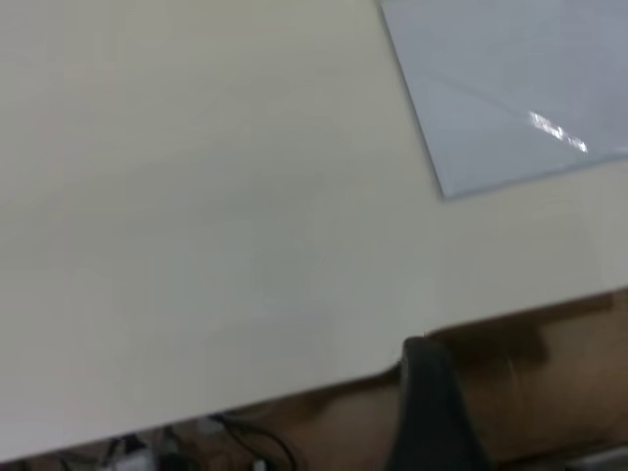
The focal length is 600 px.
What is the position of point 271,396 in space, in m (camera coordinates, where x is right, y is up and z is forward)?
(-0.040, -0.125, 0.487)

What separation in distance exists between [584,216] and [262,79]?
314mm

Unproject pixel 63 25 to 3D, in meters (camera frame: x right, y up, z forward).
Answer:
(-0.248, 0.210, 0.586)

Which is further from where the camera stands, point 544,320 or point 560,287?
point 544,320

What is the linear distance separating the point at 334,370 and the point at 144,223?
20.9cm

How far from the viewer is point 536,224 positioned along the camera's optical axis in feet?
1.716

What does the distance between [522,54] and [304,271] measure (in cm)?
28.9

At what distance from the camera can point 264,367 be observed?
0.494 meters

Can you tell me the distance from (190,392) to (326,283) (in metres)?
0.142

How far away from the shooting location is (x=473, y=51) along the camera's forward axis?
56.8 centimetres

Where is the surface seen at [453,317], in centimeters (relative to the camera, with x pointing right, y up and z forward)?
(11.1, -6.2, 50.2)

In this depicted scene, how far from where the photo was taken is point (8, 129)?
556 mm

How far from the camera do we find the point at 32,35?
0.583 meters

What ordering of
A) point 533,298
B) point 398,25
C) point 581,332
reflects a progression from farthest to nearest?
1. point 581,332
2. point 398,25
3. point 533,298

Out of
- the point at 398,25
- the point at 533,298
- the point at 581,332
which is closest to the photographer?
the point at 533,298

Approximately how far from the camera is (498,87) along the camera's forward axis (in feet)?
1.829

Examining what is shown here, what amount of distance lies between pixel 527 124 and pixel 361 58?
16.4cm

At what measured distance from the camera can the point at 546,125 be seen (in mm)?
546

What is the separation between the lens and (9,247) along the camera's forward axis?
52.5cm

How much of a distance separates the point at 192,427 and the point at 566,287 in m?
0.928

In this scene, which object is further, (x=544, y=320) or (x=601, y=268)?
(x=544, y=320)

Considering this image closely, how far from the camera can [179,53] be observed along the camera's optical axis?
0.576 meters
